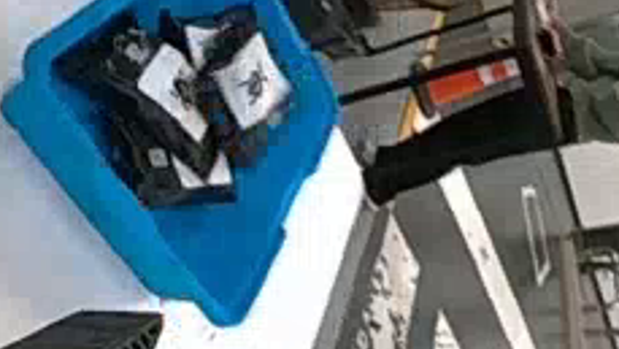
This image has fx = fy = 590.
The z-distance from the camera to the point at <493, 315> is 4.029 metres.
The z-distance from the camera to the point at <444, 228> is 3.564 metres.
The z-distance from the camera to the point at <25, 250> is 0.394 metres.
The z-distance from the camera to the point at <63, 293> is 0.410 metres.
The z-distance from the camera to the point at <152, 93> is 0.442 metres.
